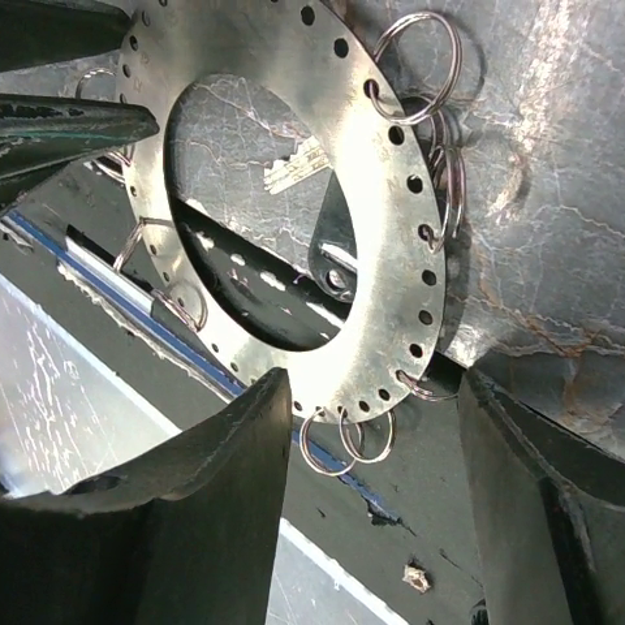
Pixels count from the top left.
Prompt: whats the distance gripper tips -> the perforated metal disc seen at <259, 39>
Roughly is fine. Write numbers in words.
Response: four inches

